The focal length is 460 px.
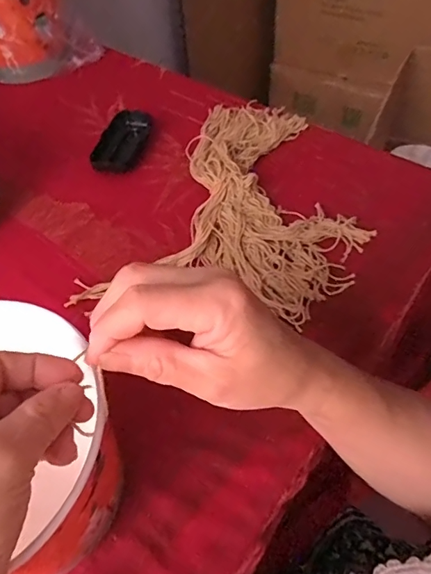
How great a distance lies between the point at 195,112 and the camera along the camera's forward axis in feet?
2.154

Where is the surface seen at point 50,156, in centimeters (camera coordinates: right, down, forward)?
(-22.2, -17.5, 61.3)

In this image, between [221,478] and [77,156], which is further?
[77,156]

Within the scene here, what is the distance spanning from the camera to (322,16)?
1205 millimetres

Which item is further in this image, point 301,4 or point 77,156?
point 301,4

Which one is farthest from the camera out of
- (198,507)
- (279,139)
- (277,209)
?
(279,139)

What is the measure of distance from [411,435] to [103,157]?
46.2cm

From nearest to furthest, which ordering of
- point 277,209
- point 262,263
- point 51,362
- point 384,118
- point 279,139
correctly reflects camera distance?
point 51,362 < point 262,263 < point 277,209 < point 279,139 < point 384,118

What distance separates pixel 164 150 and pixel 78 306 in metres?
0.258

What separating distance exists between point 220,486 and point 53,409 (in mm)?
181

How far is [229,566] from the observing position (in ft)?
1.050

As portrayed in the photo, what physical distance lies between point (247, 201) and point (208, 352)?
307 mm

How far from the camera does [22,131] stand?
2.166ft

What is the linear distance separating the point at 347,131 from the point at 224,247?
1.187 metres

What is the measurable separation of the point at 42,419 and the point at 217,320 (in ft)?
0.302

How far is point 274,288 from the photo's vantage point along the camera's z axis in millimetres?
443

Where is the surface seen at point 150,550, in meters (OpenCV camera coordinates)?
(-0.046, 0.187, 0.323)

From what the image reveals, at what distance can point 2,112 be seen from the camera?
682mm

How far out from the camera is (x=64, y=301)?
1.518 feet

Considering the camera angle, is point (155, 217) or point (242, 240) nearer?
point (242, 240)

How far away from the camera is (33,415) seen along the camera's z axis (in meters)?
0.207

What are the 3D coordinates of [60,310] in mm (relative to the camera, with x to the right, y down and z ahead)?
(-156, 23, 459)

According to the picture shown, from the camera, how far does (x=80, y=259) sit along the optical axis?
49.9 centimetres
